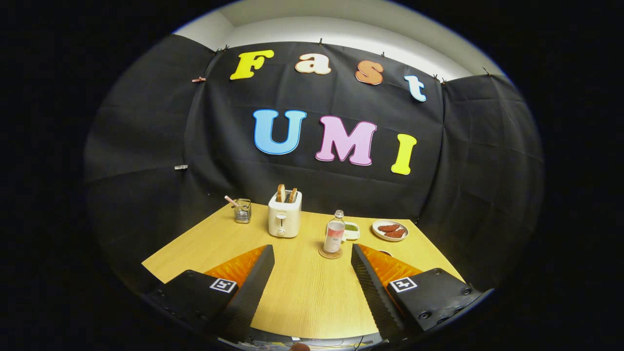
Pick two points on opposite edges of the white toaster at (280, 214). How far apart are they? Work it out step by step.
True size ≈ 12.2 cm
Opposite edges: (268, 214), (300, 214)
Size in pixels = 300 − 268 = 32 px
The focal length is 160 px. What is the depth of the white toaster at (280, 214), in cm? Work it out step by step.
Depth = focal length × true size / size in pixels = 160 × 12.2 / 32 = 61.0 cm
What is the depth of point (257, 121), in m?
0.820
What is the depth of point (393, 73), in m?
0.758
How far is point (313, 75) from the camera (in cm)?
76.0
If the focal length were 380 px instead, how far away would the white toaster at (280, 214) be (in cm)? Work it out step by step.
Depth = focal length × true size / size in pixels = 380 × 12.2 / 32 = 144.9 cm
